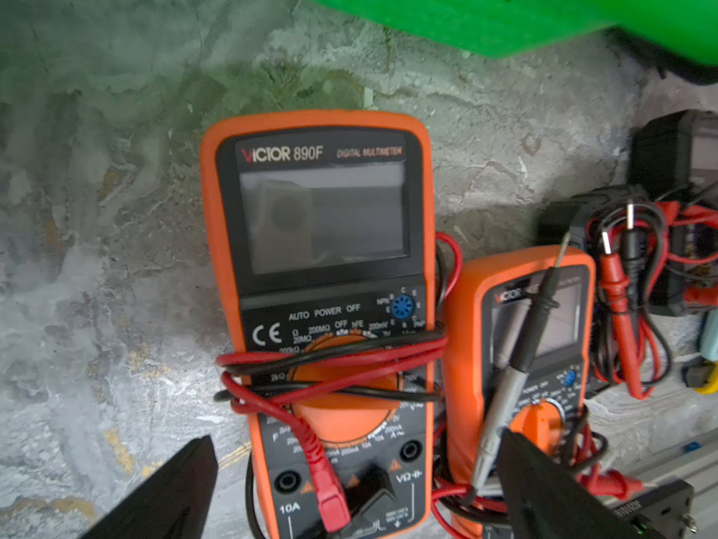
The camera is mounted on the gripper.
Q1. What is the up/down distance the TCP must travel in the tool frame to align with the orange multimeter at (319, 279)? Tell me briefly.
A1. Approximately 3.9 centimetres up.

Q2. does the gripper need to shift right to line up with the orange multimeter at (319, 279)
Reply YES or NO.
A2. NO

Q3. From this vantage point, how far off is the orange multimeter at (319, 279)? Tell me briefly.
A3. Roughly 10.7 centimetres.

